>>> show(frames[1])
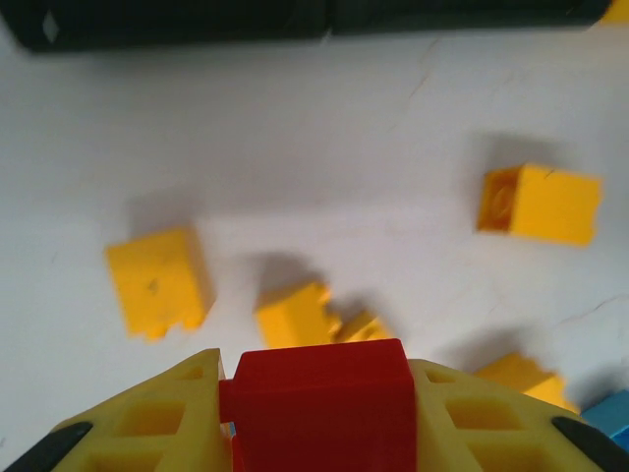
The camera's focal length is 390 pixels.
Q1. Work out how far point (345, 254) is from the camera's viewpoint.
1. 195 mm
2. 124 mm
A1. 1. 195 mm

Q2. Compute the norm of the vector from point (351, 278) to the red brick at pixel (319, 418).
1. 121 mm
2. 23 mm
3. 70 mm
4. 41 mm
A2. 1. 121 mm

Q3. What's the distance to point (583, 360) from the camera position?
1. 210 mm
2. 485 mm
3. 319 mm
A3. 1. 210 mm

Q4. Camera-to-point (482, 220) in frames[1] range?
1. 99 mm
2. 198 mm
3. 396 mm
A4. 2. 198 mm

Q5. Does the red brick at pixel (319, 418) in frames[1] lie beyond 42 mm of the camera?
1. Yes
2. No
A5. 1. Yes

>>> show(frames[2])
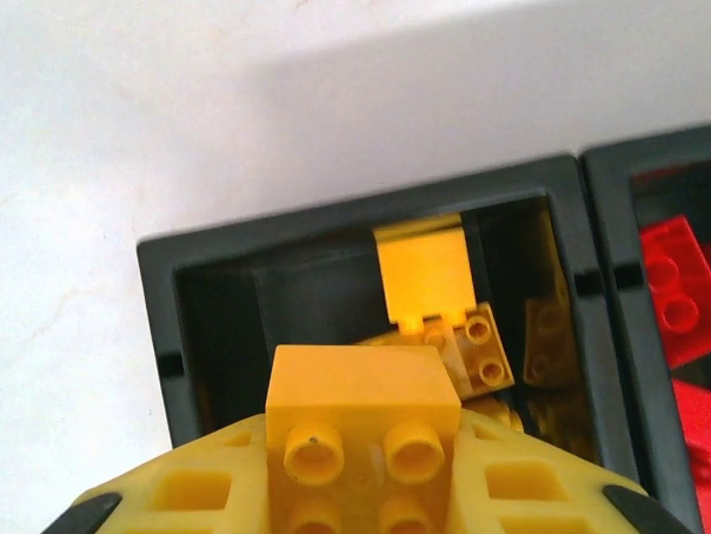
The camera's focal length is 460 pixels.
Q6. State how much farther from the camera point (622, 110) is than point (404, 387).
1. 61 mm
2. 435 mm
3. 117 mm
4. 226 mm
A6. 3. 117 mm

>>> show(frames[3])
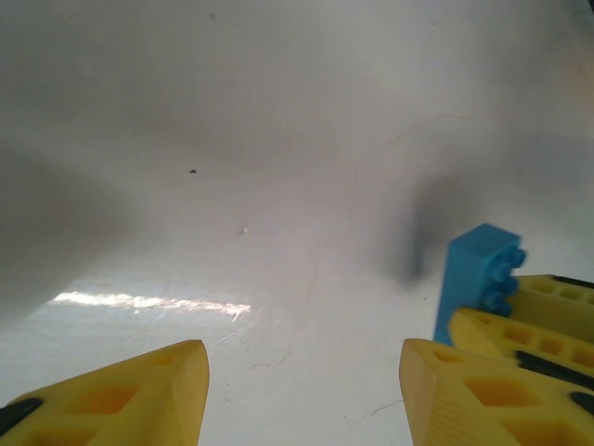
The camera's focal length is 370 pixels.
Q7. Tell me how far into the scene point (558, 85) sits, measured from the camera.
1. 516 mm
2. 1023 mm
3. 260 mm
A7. 3. 260 mm

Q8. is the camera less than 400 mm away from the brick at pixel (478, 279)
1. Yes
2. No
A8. 1. Yes

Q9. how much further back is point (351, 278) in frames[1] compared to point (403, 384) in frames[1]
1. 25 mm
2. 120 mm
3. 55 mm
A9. 2. 120 mm

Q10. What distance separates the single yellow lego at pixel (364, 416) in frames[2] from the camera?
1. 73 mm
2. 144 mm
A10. 1. 73 mm

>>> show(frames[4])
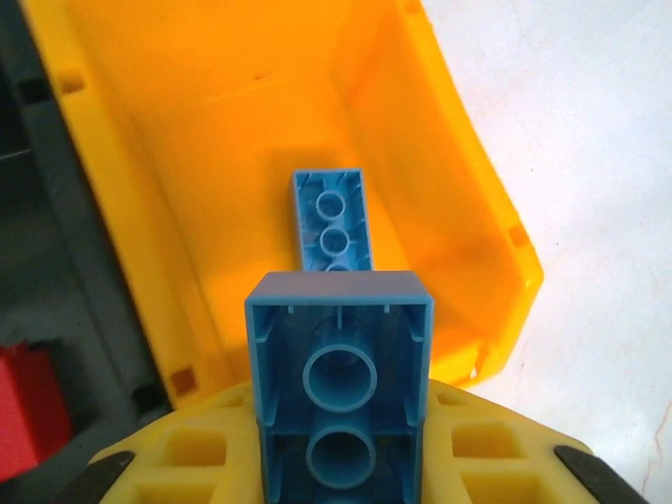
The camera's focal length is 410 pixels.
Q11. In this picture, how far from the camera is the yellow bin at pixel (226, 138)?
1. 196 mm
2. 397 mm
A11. 1. 196 mm

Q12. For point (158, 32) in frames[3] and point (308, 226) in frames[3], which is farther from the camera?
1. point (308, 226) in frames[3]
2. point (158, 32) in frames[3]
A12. 1. point (308, 226) in frames[3]

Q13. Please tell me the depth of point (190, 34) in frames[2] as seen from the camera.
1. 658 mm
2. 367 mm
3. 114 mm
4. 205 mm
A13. 4. 205 mm

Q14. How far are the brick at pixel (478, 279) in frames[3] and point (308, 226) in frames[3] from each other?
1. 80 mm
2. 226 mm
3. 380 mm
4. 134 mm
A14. 1. 80 mm

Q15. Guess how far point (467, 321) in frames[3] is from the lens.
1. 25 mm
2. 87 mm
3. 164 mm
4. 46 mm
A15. 3. 164 mm

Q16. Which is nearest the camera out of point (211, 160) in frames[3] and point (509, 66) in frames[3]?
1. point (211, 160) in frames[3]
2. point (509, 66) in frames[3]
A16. 1. point (211, 160) in frames[3]

